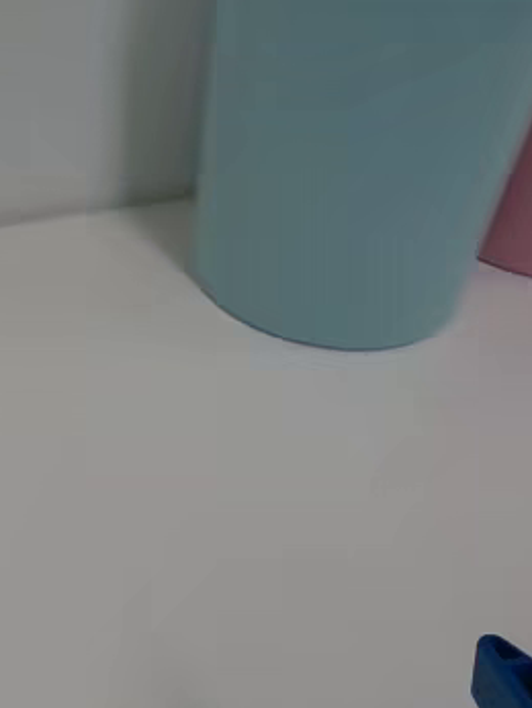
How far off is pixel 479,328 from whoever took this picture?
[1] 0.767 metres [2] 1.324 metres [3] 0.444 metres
3
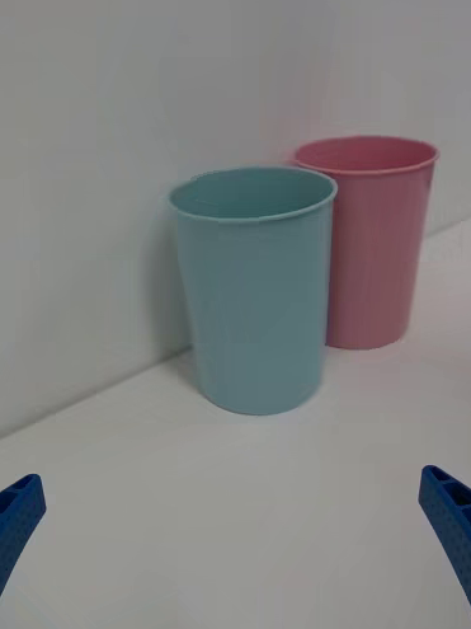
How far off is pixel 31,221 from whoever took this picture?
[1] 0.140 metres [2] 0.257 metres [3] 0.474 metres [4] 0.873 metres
3
